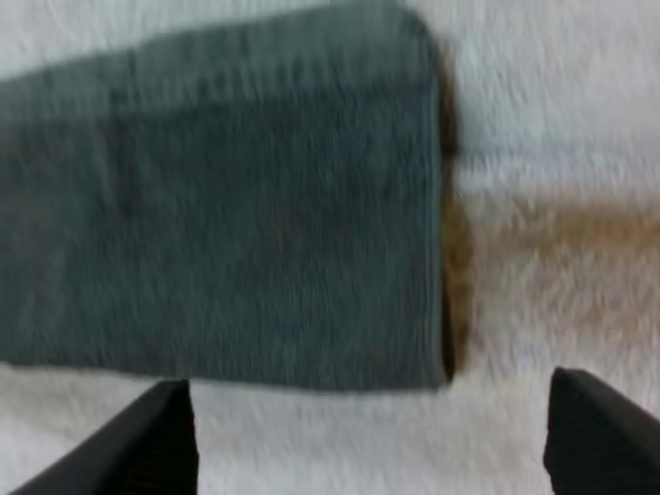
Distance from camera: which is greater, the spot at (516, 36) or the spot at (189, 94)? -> spot at (189, 94)
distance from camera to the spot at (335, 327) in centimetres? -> 25.6
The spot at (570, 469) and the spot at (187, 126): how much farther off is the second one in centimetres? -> 18.0
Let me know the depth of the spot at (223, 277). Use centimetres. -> 28.1
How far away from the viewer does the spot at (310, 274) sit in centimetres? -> 26.0
